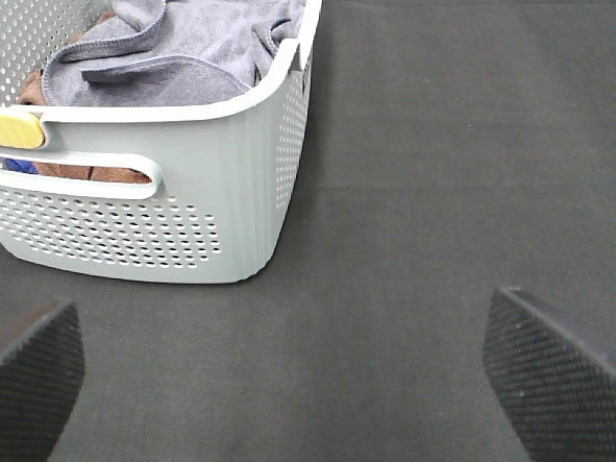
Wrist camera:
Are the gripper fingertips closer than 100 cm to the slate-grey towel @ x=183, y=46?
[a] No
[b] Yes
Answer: [b]
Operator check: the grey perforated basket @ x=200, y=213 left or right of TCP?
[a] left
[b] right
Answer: [a]
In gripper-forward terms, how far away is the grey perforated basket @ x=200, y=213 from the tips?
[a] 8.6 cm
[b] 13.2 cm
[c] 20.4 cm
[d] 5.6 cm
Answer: [c]
